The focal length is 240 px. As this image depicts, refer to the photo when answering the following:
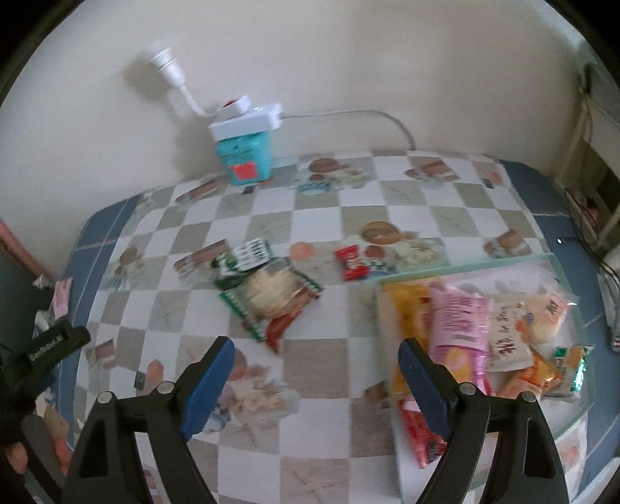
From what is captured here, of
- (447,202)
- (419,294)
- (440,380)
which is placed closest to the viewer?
(440,380)

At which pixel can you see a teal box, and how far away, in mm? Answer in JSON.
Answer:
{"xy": [244, 159], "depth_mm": 330}

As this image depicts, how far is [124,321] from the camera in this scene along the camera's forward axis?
0.267m

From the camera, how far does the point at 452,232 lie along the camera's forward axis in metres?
0.278

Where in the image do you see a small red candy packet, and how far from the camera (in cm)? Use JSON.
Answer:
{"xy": [353, 263], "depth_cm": 25.5}

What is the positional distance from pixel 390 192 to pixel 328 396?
0.285m

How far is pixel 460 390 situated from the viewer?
2.55 inches

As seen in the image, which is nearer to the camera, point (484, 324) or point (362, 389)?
point (484, 324)

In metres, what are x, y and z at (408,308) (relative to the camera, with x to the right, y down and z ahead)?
(0.084, 0.031, 0.199)

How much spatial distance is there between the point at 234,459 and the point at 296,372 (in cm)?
11.6

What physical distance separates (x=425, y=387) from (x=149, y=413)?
9.8 cm

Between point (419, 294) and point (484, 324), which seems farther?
point (419, 294)

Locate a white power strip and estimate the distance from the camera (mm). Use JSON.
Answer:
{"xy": [248, 118], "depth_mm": 282}

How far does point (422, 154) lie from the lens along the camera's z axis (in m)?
0.364

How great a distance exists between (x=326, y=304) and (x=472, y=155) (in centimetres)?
42.2

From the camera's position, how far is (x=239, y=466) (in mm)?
167

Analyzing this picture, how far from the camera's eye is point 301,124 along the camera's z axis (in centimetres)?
35.4

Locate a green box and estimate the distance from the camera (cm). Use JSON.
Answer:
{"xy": [244, 258], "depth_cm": 26.5}

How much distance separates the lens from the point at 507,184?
0.317 metres

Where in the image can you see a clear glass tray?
(574,411)

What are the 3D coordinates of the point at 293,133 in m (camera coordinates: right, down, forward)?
(-0.037, -0.246, 0.370)

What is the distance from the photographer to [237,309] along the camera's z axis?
0.712 ft
